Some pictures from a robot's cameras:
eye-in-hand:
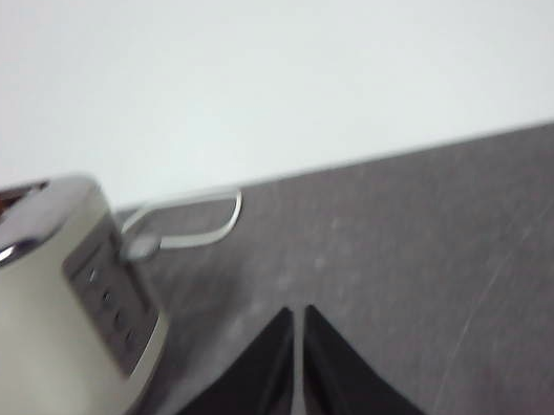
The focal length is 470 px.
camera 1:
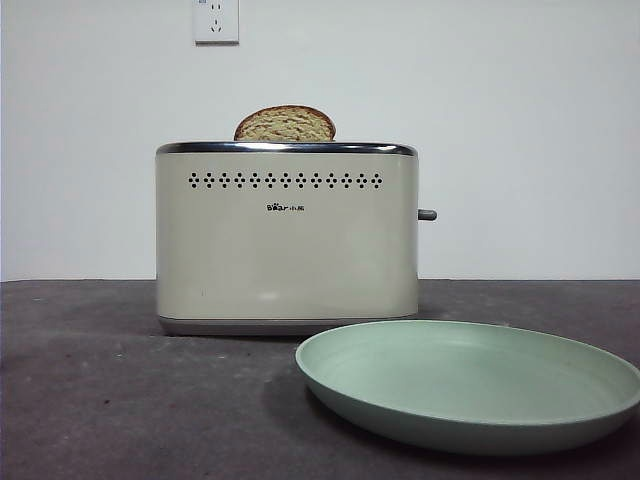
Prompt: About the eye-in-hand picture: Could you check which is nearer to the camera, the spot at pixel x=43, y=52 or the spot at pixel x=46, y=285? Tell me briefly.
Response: The spot at pixel x=46, y=285 sits closer.

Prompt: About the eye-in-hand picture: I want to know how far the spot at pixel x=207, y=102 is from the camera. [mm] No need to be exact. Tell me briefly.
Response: That's 717 mm.

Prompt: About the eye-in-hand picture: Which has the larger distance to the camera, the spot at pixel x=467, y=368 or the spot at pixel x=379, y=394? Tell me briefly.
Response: The spot at pixel x=467, y=368 is farther.

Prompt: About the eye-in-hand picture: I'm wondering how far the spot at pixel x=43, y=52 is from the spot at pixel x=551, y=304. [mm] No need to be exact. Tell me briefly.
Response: Looks like 714 mm.

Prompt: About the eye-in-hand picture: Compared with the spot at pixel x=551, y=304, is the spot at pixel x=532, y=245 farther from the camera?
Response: Yes.

